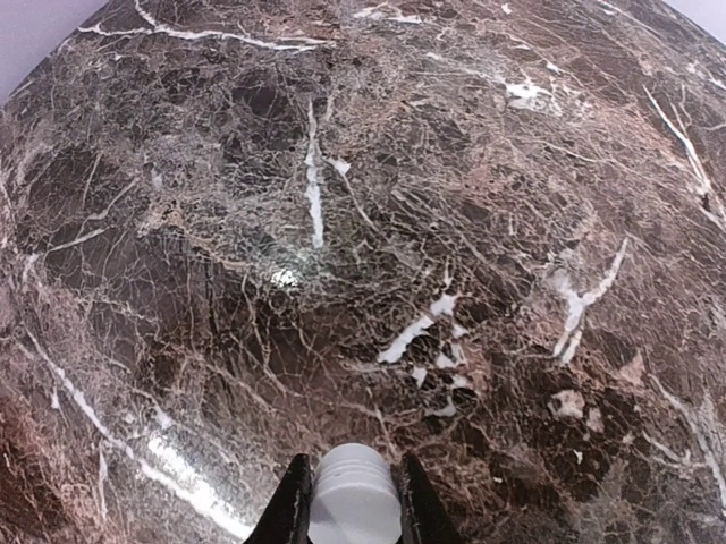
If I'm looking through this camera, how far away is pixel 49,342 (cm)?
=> 16.2cm.
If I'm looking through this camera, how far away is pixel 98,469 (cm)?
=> 13.9cm.
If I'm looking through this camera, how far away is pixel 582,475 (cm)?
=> 12.3cm.
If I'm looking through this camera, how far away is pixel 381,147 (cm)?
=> 17.8cm.
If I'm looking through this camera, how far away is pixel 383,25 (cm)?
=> 20.9cm.
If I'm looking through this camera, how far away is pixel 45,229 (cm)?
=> 18.6cm.
